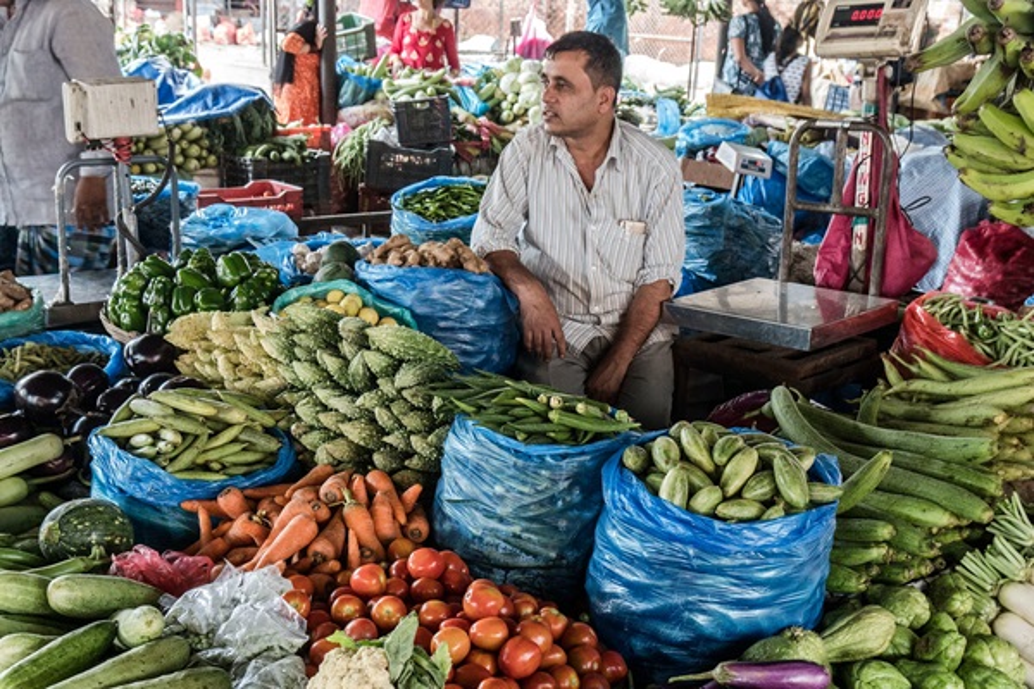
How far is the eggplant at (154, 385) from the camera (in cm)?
332.6
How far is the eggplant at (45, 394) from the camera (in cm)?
323.8
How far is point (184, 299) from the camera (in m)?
3.813
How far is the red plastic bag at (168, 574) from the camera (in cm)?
235.7
